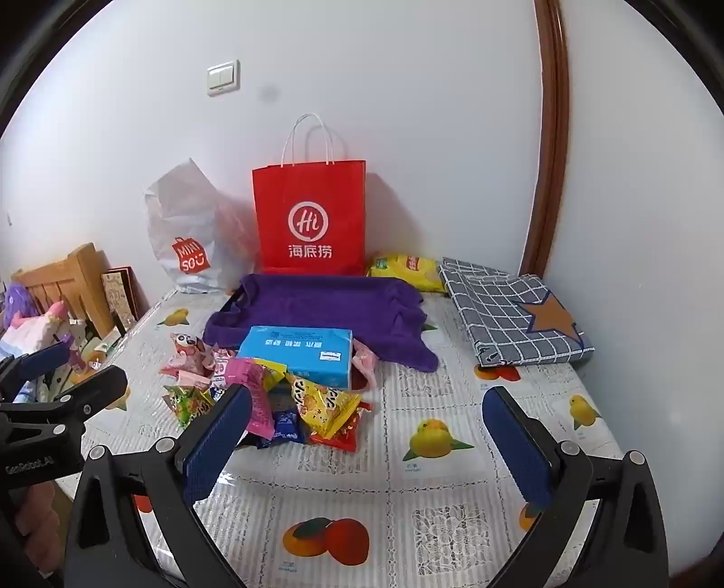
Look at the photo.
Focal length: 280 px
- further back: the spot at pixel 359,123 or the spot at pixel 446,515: spot at pixel 359,123
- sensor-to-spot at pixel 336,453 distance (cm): 28.7
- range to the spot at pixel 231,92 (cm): 45.9
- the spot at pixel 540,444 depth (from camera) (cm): 6.4
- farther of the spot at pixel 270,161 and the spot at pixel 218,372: spot at pixel 270,161
